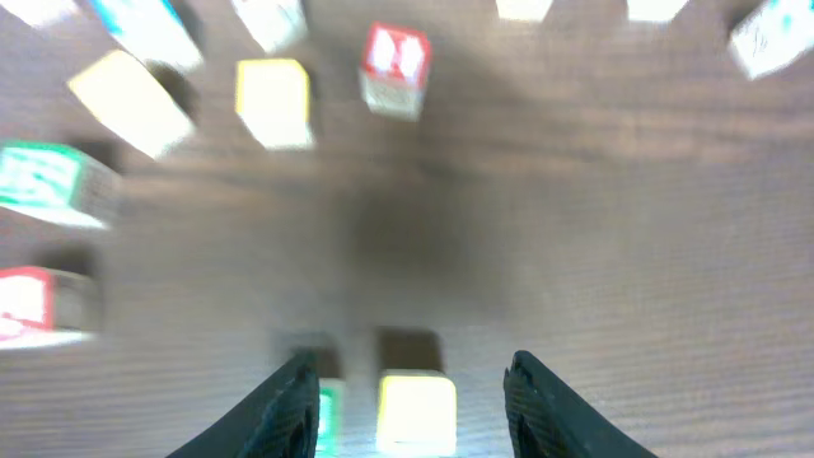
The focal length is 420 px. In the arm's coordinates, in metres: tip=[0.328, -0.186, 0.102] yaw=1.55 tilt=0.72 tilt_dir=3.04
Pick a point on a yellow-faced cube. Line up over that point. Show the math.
Yellow-faced cube: pixel (416, 410)
Spot straight below the gripper: (389, 356)
Error right in the picture: about 0.011 m
Error up in the picture: about -0.020 m
Picture right, in the arm's axes = (cos(yaw), sin(yaw)) = (cos(1.55), sin(1.55)) = (0.021, 1.000)
Picture up, in the arm's axes = (-sin(yaw), cos(yaw)) = (-1.000, 0.021)
Move = error right * picture right + error up * picture up = 0.011 * (0.021, 1.000) + (-0.020) * (-1.000, 0.021) = (0.020, 0.011) m
New position = tip + move = (0.328, -0.186) + (0.020, 0.011) = (0.348, -0.175) m
Length of the move = sqrt(0.020^2 + 0.011^2) = 0.023 m
Already lined up (within 0.02 m)? 0.023 >= 0.02, so no
